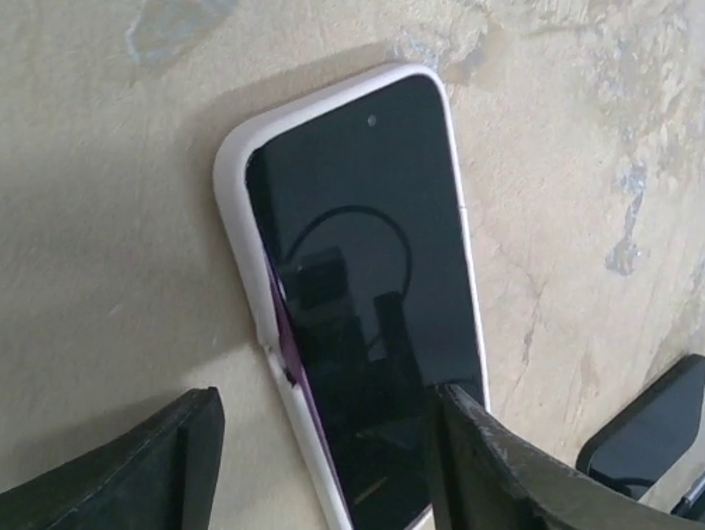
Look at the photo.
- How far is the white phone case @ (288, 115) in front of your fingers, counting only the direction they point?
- About 1.8 inches.
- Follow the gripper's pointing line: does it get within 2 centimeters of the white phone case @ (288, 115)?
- No.
